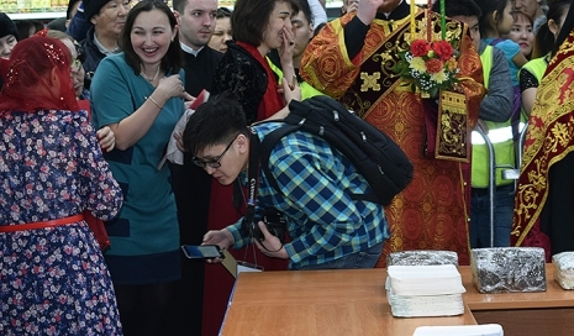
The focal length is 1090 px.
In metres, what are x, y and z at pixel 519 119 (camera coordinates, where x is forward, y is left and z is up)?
(6.15, -1.32, 0.28)

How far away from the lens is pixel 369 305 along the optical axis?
3165 millimetres

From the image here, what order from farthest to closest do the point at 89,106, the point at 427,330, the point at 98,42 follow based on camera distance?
the point at 98,42 → the point at 89,106 → the point at 427,330

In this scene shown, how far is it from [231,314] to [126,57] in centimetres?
171

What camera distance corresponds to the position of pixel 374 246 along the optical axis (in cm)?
371

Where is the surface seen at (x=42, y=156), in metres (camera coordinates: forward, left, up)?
(3.58, 0.80, 0.04)

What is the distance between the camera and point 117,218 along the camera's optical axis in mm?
4291

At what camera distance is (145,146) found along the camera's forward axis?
14.3 ft

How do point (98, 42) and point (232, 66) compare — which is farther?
point (98, 42)

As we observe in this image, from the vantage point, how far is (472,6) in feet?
18.7

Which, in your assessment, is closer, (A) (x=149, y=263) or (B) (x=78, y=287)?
(B) (x=78, y=287)

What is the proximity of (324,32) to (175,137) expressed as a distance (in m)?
0.75

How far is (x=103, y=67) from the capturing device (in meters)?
4.46

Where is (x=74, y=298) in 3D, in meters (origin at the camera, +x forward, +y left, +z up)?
(3.64, 0.71, -0.43)

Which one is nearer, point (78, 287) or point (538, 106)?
point (78, 287)

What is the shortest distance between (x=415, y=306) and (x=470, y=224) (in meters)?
2.64

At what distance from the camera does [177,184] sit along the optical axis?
187 inches

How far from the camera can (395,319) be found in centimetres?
299

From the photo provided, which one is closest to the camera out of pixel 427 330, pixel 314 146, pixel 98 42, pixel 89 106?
pixel 427 330

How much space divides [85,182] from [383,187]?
1.00 m

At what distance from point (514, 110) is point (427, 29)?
1.64 m

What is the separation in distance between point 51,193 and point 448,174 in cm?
174

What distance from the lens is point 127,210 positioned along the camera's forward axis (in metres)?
4.29
